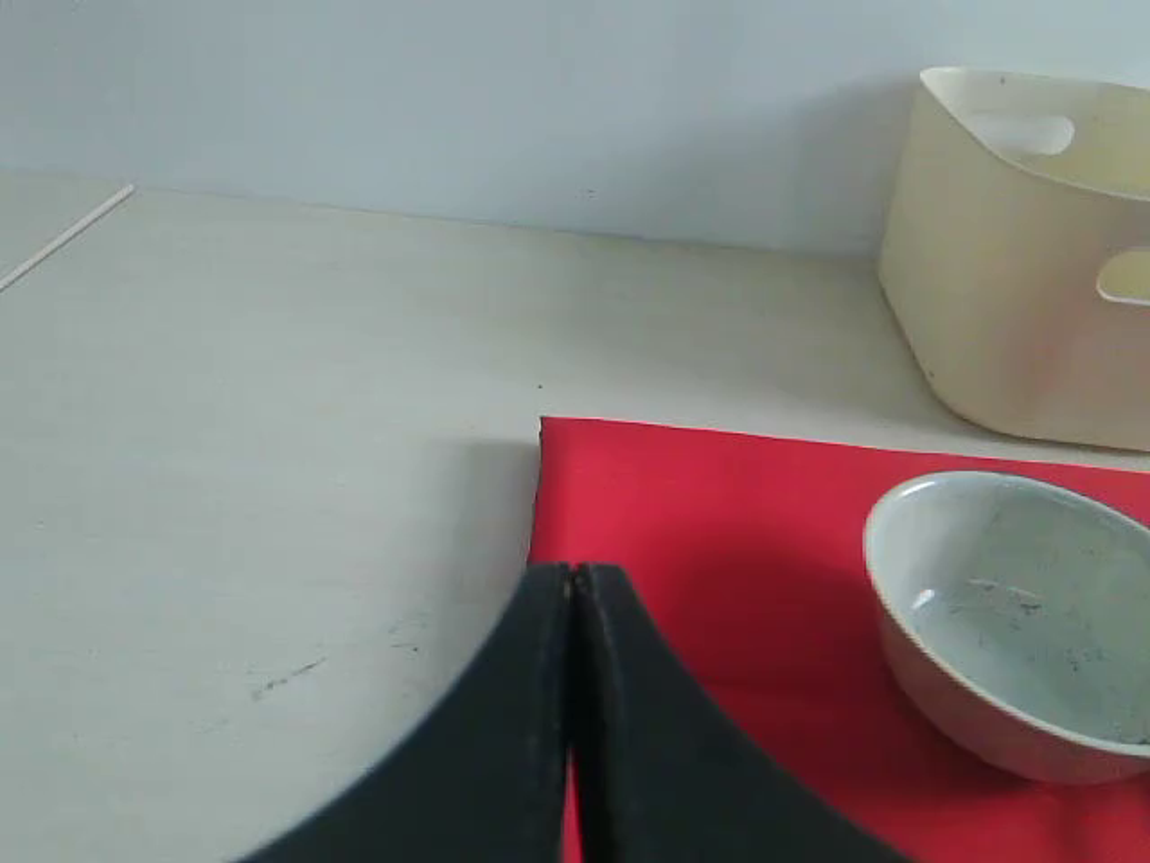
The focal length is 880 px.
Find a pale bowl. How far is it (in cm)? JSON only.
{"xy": [1016, 621], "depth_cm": 34.7}
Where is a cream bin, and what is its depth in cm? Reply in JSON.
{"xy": [1025, 252], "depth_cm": 43.8}
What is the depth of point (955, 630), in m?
0.35
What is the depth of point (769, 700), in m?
0.32
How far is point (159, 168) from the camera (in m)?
0.68
